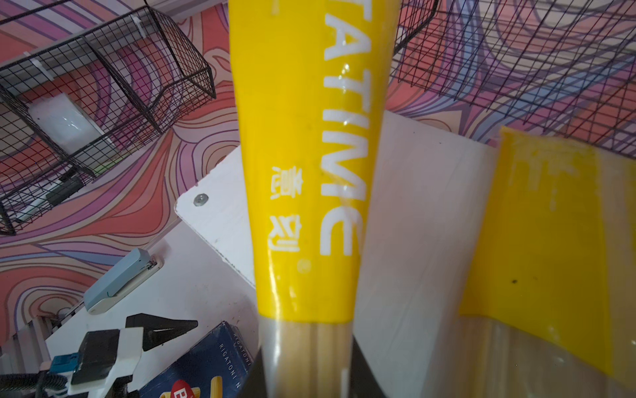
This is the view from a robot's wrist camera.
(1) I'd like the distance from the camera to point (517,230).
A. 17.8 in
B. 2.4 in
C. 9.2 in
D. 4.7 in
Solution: D.
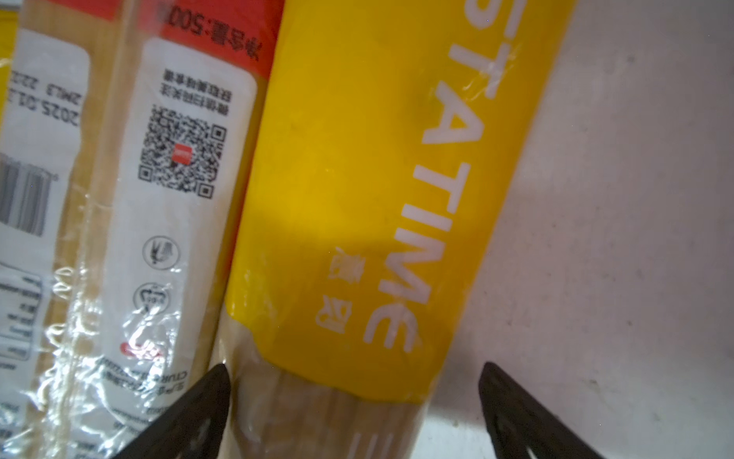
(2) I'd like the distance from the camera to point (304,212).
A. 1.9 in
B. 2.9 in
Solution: B.
